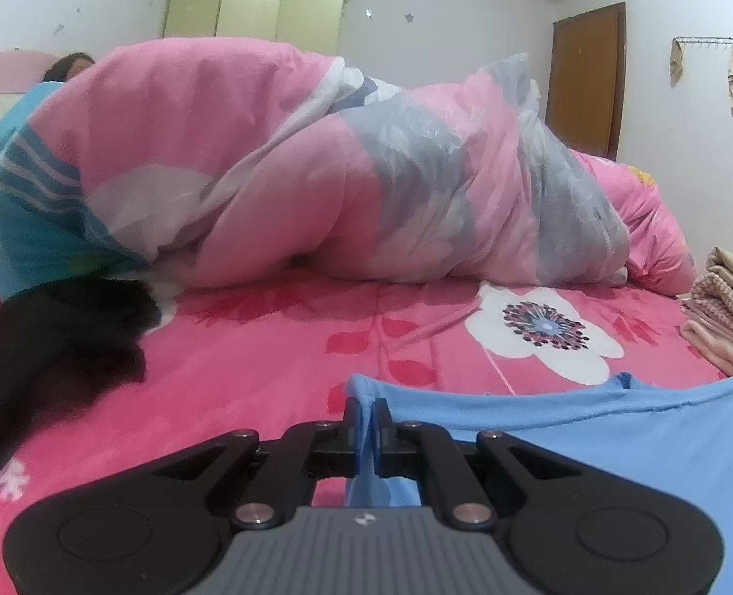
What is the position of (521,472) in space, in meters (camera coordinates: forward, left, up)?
(0.070, -0.035, -0.038)

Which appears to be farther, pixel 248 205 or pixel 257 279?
pixel 257 279

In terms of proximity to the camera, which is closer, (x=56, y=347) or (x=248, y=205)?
(x=56, y=347)

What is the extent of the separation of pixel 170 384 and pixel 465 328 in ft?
1.069

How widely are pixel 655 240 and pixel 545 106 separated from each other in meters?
2.221

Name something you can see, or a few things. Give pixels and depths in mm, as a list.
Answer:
- pink floral bedsheet (262, 358): 323 mm

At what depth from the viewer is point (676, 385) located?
345 millimetres

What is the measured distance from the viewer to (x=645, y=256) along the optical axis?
0.673 meters

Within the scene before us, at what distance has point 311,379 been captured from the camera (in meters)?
0.308

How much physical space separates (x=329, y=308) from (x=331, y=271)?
0.071 metres

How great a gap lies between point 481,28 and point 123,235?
280.6cm

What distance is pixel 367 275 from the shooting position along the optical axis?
47.3cm

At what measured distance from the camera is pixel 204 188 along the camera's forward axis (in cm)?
33.2

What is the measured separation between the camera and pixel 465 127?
42.0cm

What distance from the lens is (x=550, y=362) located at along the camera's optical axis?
1.242 feet

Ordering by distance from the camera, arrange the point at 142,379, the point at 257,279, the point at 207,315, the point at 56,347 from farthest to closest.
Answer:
the point at 257,279 > the point at 207,315 > the point at 142,379 > the point at 56,347

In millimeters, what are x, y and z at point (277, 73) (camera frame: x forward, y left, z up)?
(318, 89, 230)

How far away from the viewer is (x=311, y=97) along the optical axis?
34.4 centimetres
